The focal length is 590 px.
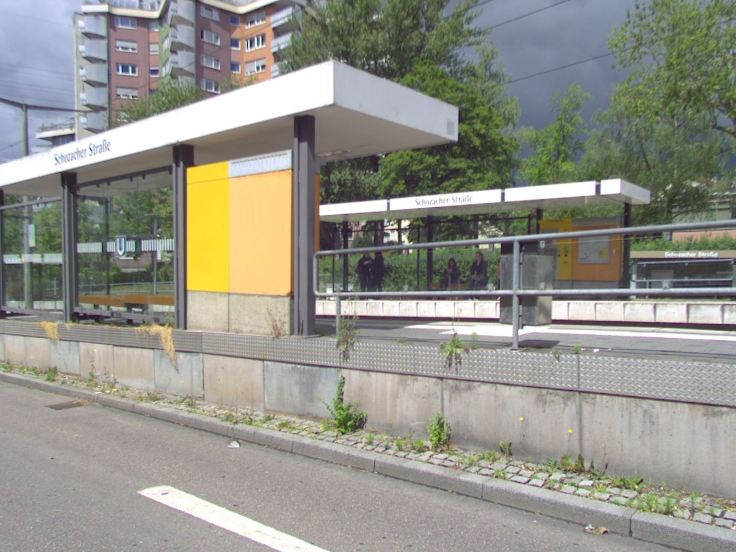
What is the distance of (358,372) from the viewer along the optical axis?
5.66m

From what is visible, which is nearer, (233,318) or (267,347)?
(267,347)

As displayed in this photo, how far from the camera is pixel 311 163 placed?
6.22m

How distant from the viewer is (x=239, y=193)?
22.6 feet

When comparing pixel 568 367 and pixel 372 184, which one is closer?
pixel 568 367

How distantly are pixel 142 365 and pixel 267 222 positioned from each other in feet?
11.0

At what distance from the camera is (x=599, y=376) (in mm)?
4165

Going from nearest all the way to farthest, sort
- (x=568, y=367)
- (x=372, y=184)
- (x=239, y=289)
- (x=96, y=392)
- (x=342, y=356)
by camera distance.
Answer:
(x=568, y=367) < (x=342, y=356) < (x=239, y=289) < (x=96, y=392) < (x=372, y=184)

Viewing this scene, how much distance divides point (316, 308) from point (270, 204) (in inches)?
49.3

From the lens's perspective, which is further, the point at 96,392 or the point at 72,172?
the point at 72,172

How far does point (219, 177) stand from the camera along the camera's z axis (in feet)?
23.4

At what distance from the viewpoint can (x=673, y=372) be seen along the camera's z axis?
387 centimetres

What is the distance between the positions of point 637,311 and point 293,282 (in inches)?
347

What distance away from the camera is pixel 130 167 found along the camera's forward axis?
9.44 meters

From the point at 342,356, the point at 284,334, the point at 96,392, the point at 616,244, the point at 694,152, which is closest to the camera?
the point at 342,356

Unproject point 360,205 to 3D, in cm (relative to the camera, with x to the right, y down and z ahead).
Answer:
(-23, -203, 1748)

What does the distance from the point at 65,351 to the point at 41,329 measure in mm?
1007

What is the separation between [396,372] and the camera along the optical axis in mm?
5355

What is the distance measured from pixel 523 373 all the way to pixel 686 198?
3435 centimetres

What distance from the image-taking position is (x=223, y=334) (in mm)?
7058

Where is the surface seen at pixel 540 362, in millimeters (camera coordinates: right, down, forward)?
(1290, 633, 4427)

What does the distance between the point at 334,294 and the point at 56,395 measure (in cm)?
540

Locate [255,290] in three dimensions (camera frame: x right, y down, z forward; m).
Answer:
(-1.29, 0.16, 6.72)
